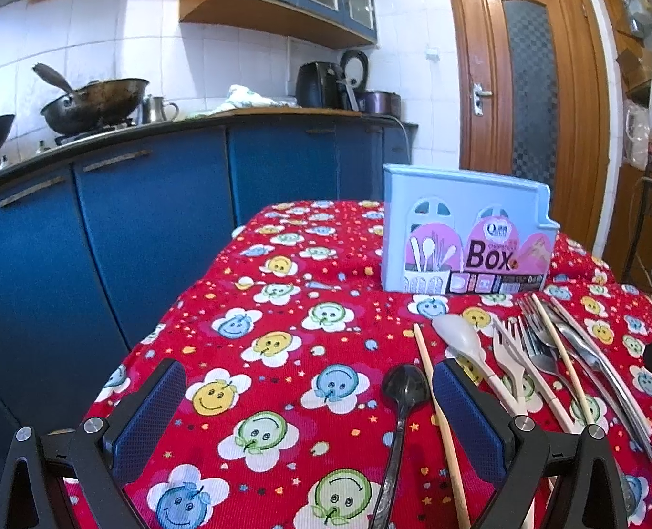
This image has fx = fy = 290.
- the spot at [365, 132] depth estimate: 113 centimetres
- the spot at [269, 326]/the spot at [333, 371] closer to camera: the spot at [333, 371]
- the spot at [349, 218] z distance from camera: 46 centimetres
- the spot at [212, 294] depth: 26 centimetres
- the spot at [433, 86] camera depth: 134 centimetres
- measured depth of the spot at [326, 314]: 23 centimetres
